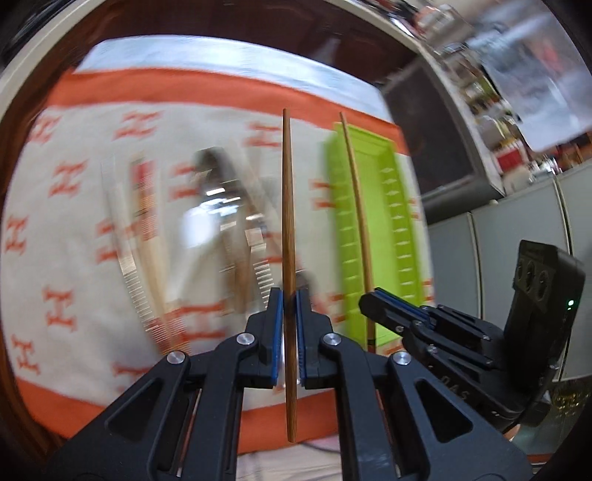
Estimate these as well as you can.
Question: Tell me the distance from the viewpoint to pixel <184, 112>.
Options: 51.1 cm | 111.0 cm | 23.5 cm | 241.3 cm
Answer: 23.5 cm

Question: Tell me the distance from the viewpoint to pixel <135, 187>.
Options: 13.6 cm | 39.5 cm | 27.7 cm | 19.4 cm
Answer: 19.4 cm

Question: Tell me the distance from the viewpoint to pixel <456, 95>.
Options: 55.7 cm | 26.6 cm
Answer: 55.7 cm

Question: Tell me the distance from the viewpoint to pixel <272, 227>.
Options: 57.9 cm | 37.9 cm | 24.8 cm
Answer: 24.8 cm

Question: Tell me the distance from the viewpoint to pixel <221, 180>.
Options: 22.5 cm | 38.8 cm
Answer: 22.5 cm

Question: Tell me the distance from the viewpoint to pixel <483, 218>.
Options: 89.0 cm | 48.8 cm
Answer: 48.8 cm

